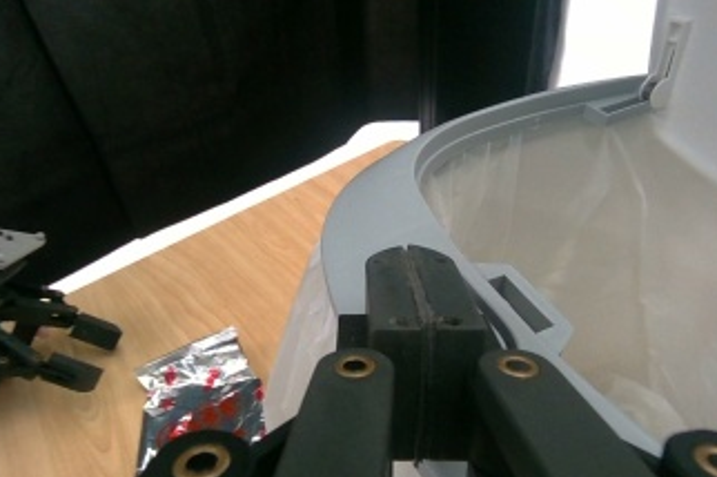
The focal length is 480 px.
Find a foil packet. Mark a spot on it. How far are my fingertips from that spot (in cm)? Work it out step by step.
Where the fingertips would meet: pixel (402, 297), depth ≈ 11.2 cm
Foil packet: pixel (203, 386), depth ≈ 39.3 cm
Ahead = object depth - fingertip depth = 39.3 - 11.2 = 28.1 cm
Right of the fingertips ≈ -13.9 cm
Down from the fingertips ≈ 9.3 cm
Distance = sqrt(ahead^2 + right^2 + down^2) = sqrt(28.1^2 + (-13.9)^2 + 9.3^2) = 32.7 cm
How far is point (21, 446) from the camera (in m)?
0.378
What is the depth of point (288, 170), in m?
1.545
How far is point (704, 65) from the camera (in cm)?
18.1
